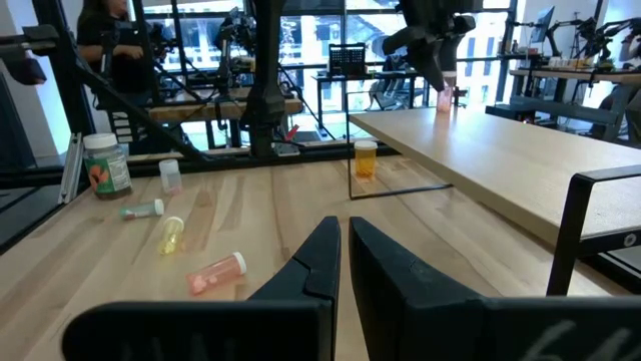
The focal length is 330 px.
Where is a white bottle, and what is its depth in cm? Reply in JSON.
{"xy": [170, 170], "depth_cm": 59.3}
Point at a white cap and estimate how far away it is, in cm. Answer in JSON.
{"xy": [101, 140], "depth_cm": 56.6}
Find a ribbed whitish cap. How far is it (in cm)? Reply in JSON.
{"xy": [364, 144], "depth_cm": 64.8}
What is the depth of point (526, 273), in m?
0.358
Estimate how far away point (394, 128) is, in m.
0.414
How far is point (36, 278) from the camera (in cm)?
38.0
